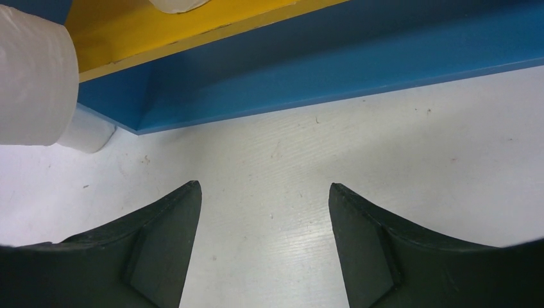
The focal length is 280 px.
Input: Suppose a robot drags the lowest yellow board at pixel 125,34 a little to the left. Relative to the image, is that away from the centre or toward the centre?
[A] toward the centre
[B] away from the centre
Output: [B]
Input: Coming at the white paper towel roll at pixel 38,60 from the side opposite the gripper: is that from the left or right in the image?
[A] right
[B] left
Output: [B]
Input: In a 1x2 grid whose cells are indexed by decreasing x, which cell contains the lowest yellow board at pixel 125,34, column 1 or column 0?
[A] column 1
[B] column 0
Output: [A]
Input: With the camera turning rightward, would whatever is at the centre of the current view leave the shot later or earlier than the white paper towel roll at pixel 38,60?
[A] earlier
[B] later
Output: [B]
